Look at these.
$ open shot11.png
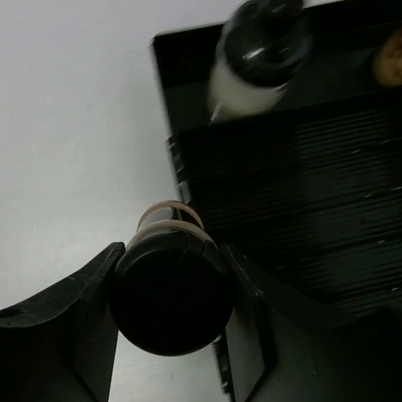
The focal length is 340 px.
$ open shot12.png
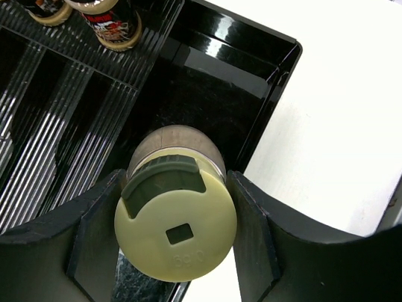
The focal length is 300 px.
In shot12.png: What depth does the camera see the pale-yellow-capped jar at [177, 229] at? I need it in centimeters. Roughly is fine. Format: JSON {"answer_cm": 10}
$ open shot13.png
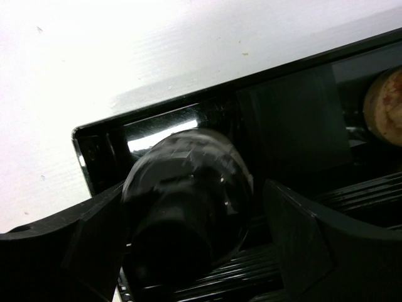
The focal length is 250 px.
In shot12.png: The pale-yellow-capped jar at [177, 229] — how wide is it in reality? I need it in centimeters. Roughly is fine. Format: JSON {"answer_cm": 4}
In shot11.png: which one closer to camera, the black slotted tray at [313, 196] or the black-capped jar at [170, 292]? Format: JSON {"answer": "black-capped jar"}
